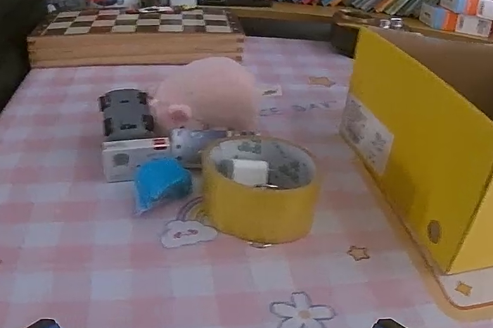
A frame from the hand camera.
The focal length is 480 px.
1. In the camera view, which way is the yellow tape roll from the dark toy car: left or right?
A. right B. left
A.
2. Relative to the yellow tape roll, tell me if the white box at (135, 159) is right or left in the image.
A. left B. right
A.
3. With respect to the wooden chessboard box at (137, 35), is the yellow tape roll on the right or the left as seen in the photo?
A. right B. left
A.
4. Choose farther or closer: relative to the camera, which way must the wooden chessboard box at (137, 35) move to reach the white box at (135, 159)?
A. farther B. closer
B.
